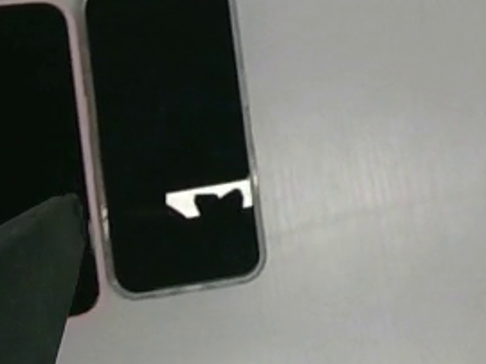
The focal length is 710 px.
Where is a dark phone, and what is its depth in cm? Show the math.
Location: (161, 38)
Edges: (99, 142), (248, 128)
Size in the image = √((248 - 99)² + (142 - 128)²) = 150 px
Actual size ≈ 7.1 cm
Distance = focal length × actual size / size in the image = 710 × 7.1 / 150 = 33.6 cm
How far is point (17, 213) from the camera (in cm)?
31.9
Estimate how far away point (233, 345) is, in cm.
34.3
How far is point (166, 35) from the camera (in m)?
0.34
